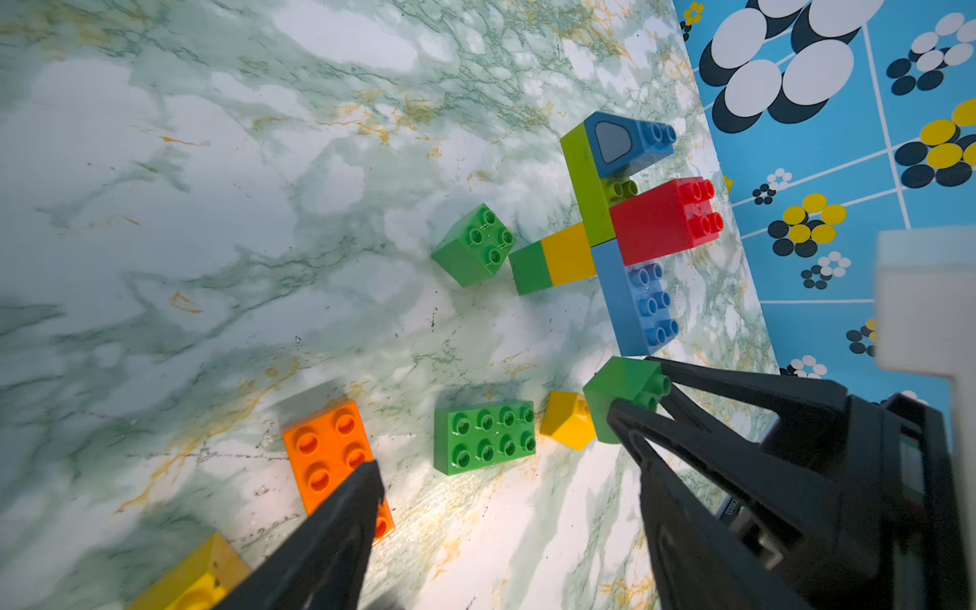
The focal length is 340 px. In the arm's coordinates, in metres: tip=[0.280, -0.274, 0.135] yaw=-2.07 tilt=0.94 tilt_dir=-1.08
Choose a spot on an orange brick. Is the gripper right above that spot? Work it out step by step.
Orange brick: at (328, 448)
Spot straight below the gripper: (371, 435)
Offset right in the image ≈ -0.025 m
Offset up in the image ≈ -0.001 m
Image right, in the arm's axes = (cos(yaw), sin(yaw)) = (cos(-2.07), sin(-2.07)) = (-0.479, -0.878)
Image up, in the arm's axes = (-sin(yaw), cos(yaw)) = (0.878, -0.479)
Move = offset right · image right + offset up · image up = -0.025 · (-0.479, -0.878) + (-0.001) · (0.878, -0.479) = (0.011, 0.022) m
Target = tip + move = (0.280, -0.274) + (0.011, 0.022) = (0.291, -0.252) m
Length of the move = √(0.011² + 0.022²) = 0.025 m
Lined up (within 0.02 m)? 0.025 ≥ 0.02, so no
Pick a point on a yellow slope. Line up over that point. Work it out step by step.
Yellow slope: at (568, 420)
Spot straight below the gripper: (371, 435)
Offset right in the image ≈ 0.125 m
Offset up in the image ≈ 0.003 m
Image right, in the arm's axes = (cos(yaw), sin(yaw)) = (cos(-2.07), sin(-2.07)) = (-0.479, -0.878)
Image up, in the arm's axes = (-sin(yaw), cos(yaw)) = (0.878, -0.479)
Move = offset right · image right + offset up · image up = 0.125 · (-0.479, -0.878) + 0.003 · (0.878, -0.479) = (-0.057, -0.111) m
Target = tip + move = (0.280, -0.274) + (-0.057, -0.111) = (0.223, -0.385) m
Length of the move = √((-0.057)² + (-0.111)²) = 0.125 m
Lined up to begin with (within 0.02 m)? 0.125 ≥ 0.02, so no
